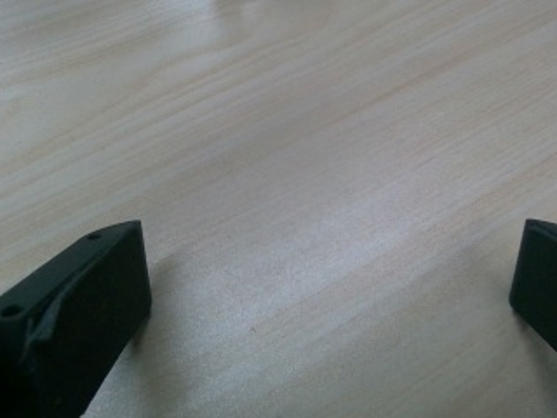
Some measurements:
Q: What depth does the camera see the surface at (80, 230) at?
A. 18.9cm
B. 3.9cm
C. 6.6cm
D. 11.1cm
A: D
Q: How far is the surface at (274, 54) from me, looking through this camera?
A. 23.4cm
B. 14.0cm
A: B
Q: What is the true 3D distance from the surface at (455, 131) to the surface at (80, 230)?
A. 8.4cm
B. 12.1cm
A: B
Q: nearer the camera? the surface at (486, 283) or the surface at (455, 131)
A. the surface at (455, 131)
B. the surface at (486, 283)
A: B
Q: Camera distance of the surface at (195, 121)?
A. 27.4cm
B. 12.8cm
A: B
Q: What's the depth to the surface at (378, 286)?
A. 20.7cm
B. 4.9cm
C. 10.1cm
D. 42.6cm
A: C
